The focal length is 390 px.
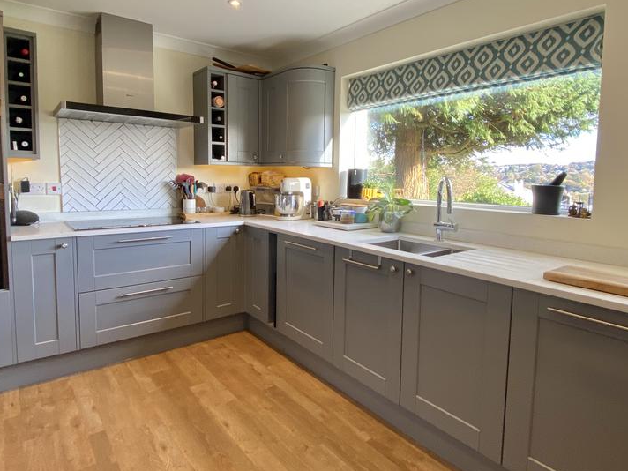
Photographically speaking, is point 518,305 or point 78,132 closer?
point 518,305

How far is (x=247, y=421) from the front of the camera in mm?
2077

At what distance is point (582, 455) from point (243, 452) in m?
1.34

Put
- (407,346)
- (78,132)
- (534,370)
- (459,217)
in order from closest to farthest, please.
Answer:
(534,370) → (407,346) → (459,217) → (78,132)

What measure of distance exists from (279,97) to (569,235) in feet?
7.89

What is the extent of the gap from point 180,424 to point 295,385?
0.68 meters

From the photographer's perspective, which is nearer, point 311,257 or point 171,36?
point 311,257

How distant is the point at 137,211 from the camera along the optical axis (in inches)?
126

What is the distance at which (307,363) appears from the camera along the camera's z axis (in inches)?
104

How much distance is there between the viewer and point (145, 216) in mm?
3236

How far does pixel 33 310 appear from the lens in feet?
7.67

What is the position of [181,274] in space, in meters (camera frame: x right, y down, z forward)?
(-0.96, 0.27, 2.84)

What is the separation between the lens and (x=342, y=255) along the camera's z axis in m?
2.24

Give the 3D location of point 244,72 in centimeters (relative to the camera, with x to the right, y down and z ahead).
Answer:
(-62, -147, 341)

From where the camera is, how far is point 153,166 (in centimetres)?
325

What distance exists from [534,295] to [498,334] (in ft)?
0.71

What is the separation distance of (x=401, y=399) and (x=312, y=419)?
486 mm

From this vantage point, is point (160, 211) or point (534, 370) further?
point (160, 211)

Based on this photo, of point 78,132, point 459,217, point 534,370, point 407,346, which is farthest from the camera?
point 78,132

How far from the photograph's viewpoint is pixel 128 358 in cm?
275

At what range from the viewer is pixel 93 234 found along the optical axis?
8.06ft

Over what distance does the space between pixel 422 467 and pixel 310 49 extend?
3133 millimetres

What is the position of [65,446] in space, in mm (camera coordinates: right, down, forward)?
(-1140, 959, 1870)
